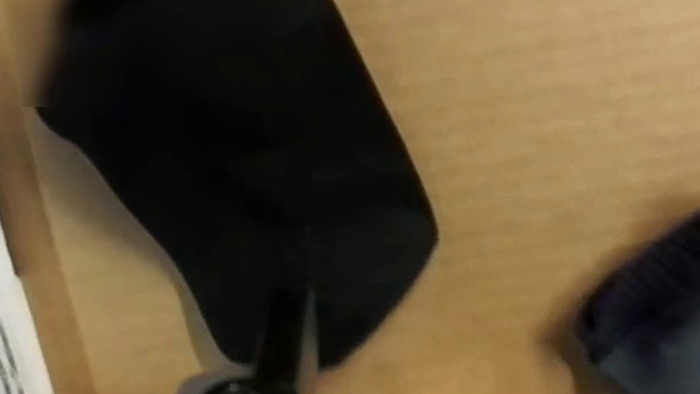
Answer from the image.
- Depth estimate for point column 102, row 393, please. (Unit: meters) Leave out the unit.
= 0.259
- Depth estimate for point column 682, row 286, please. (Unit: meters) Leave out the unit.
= 0.243
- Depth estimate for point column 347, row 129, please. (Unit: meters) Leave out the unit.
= 0.235
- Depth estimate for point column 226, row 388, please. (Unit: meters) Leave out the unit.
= 0.116
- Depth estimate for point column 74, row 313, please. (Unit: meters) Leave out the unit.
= 0.254
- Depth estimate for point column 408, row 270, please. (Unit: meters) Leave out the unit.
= 0.247
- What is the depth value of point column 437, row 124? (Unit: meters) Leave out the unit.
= 0.244
